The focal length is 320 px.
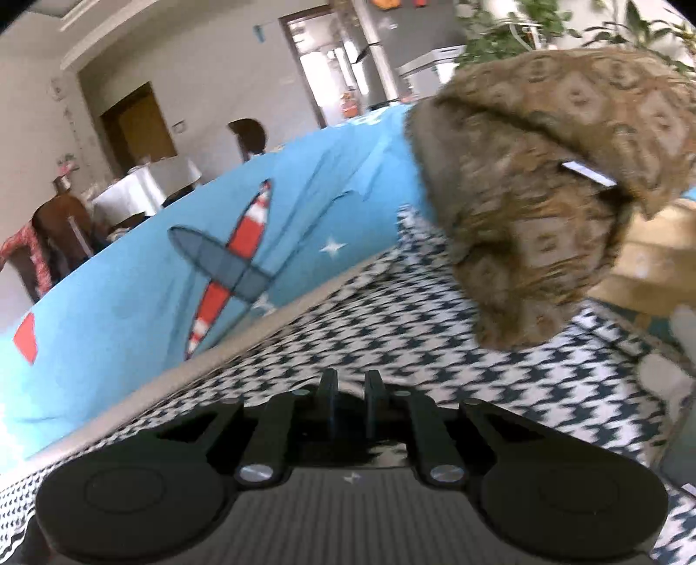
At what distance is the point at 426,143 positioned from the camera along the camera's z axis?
27.4 centimetres

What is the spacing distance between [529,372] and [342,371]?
142 mm

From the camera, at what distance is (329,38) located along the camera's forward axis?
2.898m

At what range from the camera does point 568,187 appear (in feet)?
0.418

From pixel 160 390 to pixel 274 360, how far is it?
5.76 inches

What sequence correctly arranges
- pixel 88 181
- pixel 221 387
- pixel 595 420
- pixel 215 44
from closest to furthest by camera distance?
pixel 595 420
pixel 221 387
pixel 88 181
pixel 215 44

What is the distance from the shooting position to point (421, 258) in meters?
0.384

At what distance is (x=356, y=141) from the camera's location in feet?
1.122

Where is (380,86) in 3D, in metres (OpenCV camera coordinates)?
(0.173, -1.259, 1.582)

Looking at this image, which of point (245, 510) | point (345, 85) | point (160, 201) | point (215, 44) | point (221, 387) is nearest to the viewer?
point (245, 510)

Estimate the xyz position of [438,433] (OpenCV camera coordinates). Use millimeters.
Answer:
(21, 32, 72)

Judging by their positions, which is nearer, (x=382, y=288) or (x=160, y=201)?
(x=382, y=288)

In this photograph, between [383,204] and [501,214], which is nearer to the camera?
[501,214]

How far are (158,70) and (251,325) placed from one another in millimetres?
4200

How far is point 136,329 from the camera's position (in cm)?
30.7

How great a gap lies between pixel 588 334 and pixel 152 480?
0.262m

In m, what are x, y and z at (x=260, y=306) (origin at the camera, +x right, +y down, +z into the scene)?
(-0.099, 0.005, 0.345)

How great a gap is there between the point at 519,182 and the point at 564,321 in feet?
0.358

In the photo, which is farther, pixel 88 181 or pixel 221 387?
pixel 88 181

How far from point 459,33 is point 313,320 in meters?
1.904

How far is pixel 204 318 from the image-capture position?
0.329m

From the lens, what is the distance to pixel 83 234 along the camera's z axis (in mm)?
1029

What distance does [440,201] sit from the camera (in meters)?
0.275
